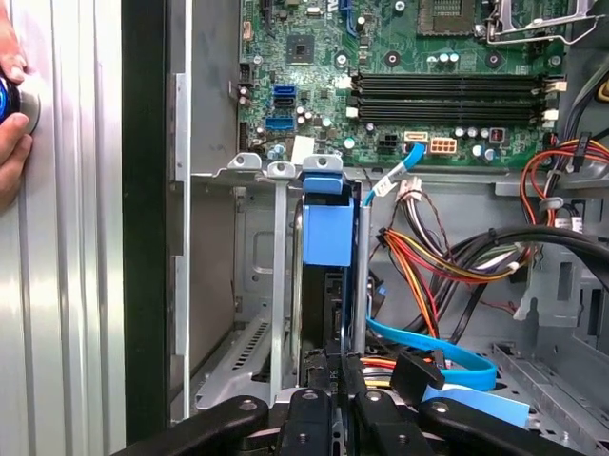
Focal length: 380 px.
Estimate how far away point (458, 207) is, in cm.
30.6
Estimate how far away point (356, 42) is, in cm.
29.3
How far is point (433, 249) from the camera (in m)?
0.277
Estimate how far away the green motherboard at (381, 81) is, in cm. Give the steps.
Real size ≈ 22.8 cm
Endpoints: (240, 80), (544, 84)
Size in pixels = √((544 - 240)² + (84 - 80)²) = 304 px
Distance = focal length × real size / size in pixels = 380 × 22.8 / 304 = 28.5 cm
